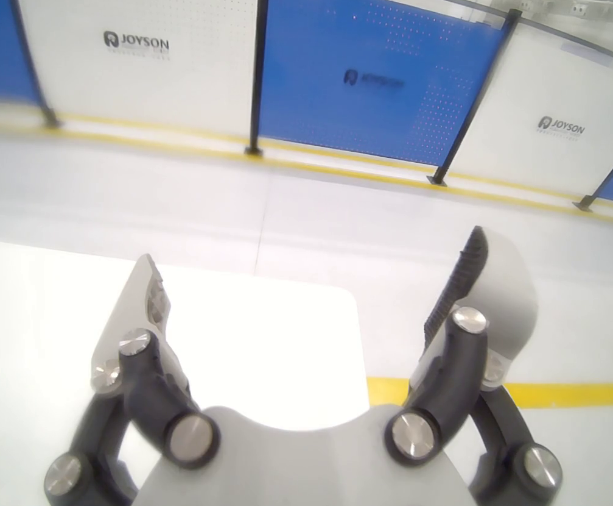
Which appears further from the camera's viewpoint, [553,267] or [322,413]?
[553,267]

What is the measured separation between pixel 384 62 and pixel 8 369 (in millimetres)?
2122

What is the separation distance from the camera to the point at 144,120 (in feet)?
6.672

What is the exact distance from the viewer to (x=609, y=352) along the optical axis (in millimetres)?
1305

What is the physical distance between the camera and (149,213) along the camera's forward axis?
1.500 m

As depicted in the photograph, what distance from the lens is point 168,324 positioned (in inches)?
16.13

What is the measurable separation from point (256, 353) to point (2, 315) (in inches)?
13.54

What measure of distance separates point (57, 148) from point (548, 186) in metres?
3.663

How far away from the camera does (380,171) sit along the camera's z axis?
213.5 cm

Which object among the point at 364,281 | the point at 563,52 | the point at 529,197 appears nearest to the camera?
the point at 364,281

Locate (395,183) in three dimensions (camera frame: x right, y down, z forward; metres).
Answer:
(0.626, -0.496, 2.051)

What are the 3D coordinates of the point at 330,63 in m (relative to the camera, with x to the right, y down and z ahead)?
(0.143, -1.187, 1.759)

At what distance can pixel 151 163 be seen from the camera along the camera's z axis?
180.3 cm

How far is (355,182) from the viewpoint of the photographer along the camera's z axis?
1990mm

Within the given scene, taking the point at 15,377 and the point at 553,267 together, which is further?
the point at 553,267

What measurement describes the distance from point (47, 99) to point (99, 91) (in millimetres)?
412

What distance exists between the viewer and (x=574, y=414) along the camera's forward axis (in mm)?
1081

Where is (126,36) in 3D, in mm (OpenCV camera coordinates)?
(-1105, -1318, 1671)

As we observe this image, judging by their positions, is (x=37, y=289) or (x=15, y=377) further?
(x=37, y=289)

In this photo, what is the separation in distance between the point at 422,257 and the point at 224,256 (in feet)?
3.350

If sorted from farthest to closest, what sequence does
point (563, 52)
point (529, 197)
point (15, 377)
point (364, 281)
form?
point (529, 197), point (563, 52), point (364, 281), point (15, 377)

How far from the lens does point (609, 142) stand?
203.4cm

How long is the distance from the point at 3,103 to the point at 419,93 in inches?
116.21
